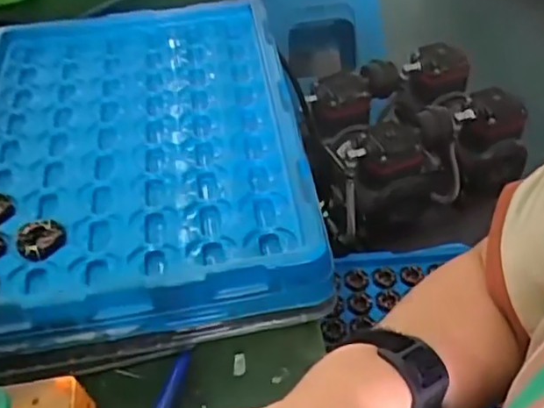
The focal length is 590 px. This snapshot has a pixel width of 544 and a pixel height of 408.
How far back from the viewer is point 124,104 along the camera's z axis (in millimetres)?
550

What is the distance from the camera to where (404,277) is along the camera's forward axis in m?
0.778

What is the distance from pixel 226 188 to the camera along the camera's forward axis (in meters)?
0.448

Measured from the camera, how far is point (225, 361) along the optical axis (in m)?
0.393

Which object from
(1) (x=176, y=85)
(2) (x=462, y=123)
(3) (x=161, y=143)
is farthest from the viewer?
(2) (x=462, y=123)

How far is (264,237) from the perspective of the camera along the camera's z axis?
41.7cm

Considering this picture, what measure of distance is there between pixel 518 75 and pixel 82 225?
3.757 feet

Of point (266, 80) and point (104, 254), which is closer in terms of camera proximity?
point (104, 254)

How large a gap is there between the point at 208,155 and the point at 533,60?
3.736 ft

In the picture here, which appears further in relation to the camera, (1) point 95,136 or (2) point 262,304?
(1) point 95,136

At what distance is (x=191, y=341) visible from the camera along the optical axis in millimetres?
401

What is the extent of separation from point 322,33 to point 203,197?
4.146 feet

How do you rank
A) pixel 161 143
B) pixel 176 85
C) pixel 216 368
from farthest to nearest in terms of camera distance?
pixel 176 85, pixel 161 143, pixel 216 368

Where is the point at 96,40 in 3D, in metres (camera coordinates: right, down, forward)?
(-0.174, -0.161, 0.638)

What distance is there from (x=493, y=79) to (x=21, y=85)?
97.2cm

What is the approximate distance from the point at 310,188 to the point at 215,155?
4.03 inches

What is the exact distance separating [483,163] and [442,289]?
2.066 ft

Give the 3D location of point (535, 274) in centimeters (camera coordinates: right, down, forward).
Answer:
(13.8, 3.7, 29.5)

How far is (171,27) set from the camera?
63.2cm

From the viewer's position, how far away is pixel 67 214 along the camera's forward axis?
44.7 centimetres

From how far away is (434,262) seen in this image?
79.6 centimetres

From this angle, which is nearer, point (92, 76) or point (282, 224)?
point (282, 224)

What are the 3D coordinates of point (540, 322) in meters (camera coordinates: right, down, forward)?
(0.144, 0.063, 0.300)
